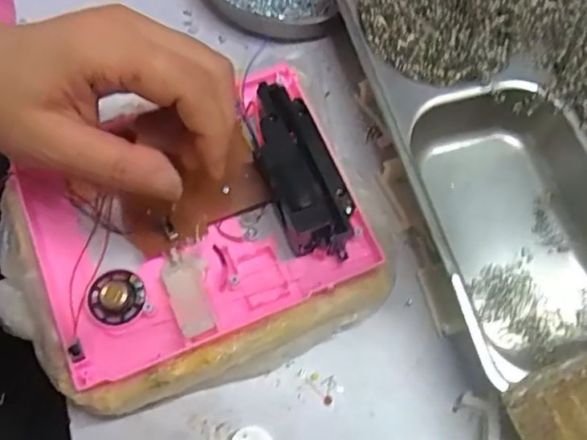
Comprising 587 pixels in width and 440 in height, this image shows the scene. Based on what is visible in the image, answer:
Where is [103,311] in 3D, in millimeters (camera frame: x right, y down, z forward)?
(-95, 46, 286)

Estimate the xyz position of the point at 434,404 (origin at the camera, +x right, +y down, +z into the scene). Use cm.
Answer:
(7.7, 10.1, 31.1)

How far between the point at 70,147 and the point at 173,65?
0.178 ft

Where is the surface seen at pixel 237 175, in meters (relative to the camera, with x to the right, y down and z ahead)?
(-0.031, -0.024, 0.311)

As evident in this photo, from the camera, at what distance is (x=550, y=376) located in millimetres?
272

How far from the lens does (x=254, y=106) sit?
0.312m

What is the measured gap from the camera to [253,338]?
0.281 m

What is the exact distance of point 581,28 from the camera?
0.334 meters

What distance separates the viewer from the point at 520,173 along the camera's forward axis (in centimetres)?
34.8

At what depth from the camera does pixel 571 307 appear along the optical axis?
322mm

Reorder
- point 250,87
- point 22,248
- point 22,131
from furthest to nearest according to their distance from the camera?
point 250,87 > point 22,248 > point 22,131

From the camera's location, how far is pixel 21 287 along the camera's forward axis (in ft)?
0.968

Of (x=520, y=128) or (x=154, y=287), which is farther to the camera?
(x=520, y=128)

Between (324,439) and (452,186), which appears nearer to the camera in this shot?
(324,439)

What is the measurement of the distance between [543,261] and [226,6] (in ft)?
0.844

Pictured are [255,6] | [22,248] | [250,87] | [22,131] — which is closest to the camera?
[22,131]

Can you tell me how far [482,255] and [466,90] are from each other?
0.098m

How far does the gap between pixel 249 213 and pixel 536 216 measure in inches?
6.80

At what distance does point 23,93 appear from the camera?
0.228 m

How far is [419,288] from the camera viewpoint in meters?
0.329

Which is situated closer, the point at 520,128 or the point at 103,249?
the point at 103,249

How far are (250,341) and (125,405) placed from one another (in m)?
0.066

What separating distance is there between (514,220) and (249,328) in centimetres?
17.5
